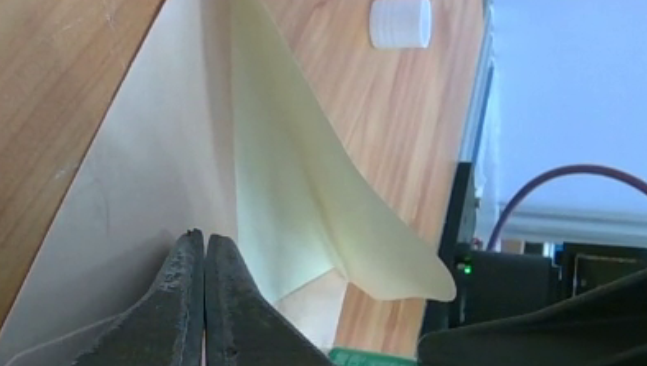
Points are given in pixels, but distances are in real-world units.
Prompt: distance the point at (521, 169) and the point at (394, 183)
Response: roughly 528 millimeters

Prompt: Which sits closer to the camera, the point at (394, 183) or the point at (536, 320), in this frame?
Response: the point at (536, 320)

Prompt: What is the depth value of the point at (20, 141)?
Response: roughly 101 millimeters

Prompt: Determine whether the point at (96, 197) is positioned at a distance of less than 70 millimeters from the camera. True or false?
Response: false

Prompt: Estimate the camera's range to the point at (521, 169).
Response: roughly 841 millimeters

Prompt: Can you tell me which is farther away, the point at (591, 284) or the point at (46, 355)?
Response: the point at (591, 284)

